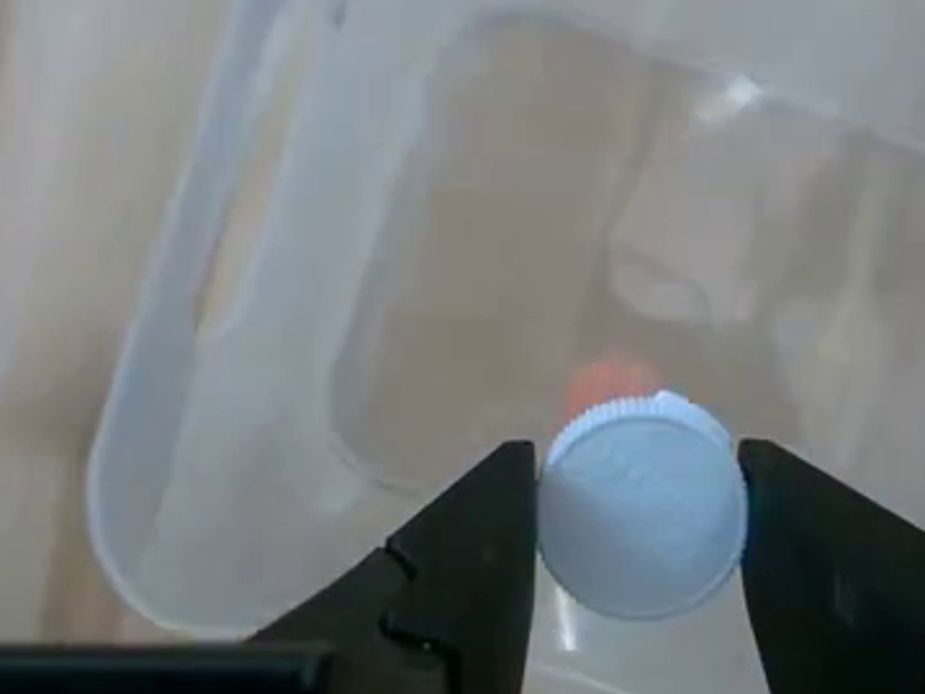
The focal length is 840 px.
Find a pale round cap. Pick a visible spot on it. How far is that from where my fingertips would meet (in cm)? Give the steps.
Where the fingertips would meet: at (647, 483), depth: about 11.0 cm
Pale round cap: at (643, 494), depth: about 9.9 cm
Ahead = object depth - fingertip depth = 9.9 - 11.0 = -1.1 cm
Right of the fingertips: about -0.1 cm
Down from the fingertips: about 0.0 cm
Straight-line distance = sqrt(ahead^2 + right^2 + down^2) = sqrt((-1.1)^2 + (-0.1)^2 + 0.0^2) = 1.1 cm
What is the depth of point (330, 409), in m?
0.20
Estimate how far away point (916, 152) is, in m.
0.20
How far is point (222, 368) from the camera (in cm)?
20.0
